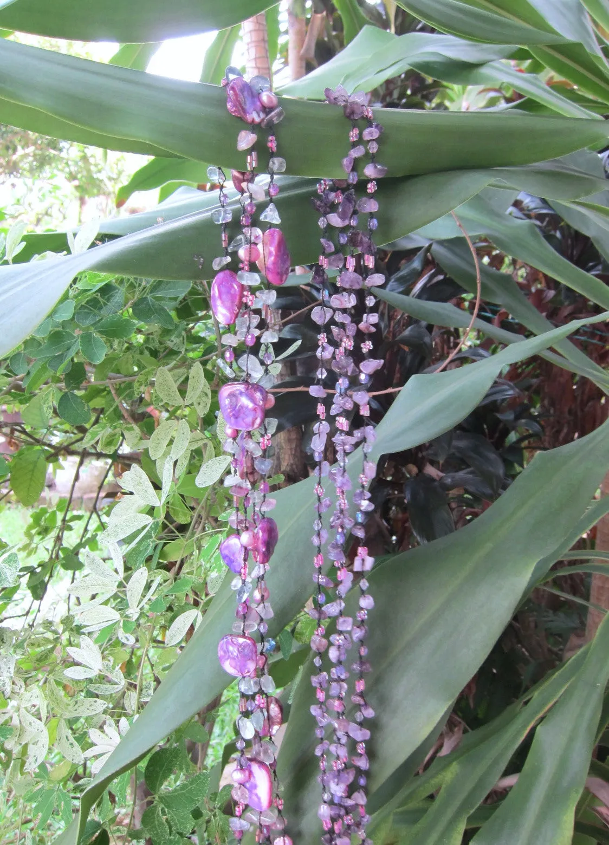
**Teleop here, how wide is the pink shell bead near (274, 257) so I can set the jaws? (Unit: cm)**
approximately 1.2 centimeters

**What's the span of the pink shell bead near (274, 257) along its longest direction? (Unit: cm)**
approximately 2.0 centimeters

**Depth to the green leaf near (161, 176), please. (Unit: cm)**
approximately 47.3 centimeters

